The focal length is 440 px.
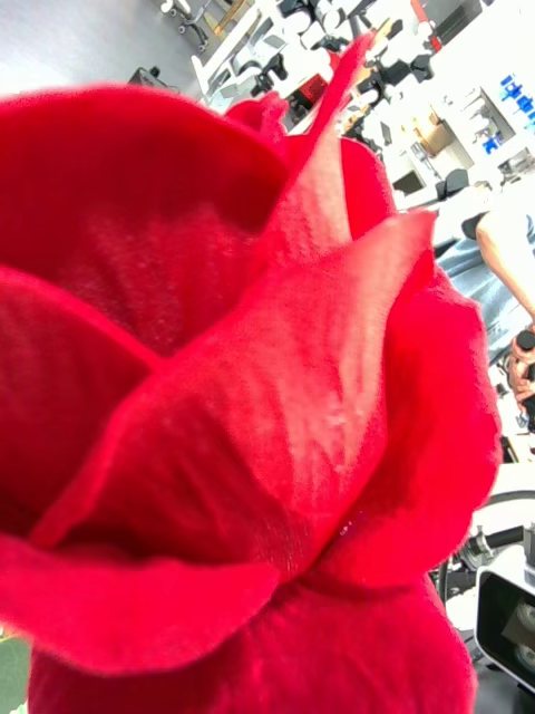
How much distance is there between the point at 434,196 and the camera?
6.854 feet

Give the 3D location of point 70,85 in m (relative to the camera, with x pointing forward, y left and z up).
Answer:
(2.284, 1.027, 1.438)

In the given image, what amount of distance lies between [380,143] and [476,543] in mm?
1526

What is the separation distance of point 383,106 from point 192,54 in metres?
1.762

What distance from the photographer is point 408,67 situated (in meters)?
3.305

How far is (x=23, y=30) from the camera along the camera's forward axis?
221.0 centimetres

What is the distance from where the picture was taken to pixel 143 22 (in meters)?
3.414

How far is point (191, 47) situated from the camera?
12.670 feet

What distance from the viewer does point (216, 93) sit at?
256.5 cm

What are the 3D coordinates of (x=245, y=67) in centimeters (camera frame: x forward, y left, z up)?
(244.5, 11.0, 163.8)

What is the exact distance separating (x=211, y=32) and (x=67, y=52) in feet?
5.910

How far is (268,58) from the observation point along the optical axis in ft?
7.768

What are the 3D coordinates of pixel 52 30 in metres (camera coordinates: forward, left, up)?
(2.406, 1.181, 1.820)

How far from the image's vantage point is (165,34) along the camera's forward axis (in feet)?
11.842

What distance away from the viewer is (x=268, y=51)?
238.7cm
